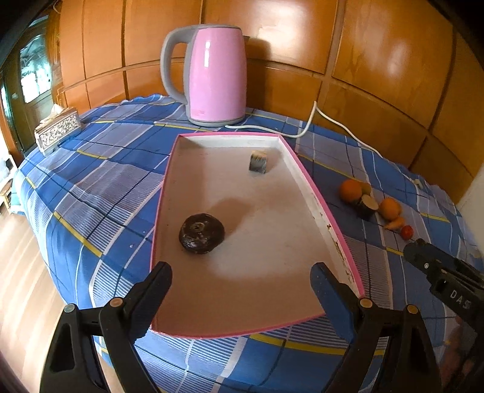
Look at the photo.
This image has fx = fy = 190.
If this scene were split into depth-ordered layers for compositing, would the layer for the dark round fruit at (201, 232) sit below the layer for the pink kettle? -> no
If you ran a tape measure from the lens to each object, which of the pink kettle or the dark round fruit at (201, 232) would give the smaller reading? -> the dark round fruit
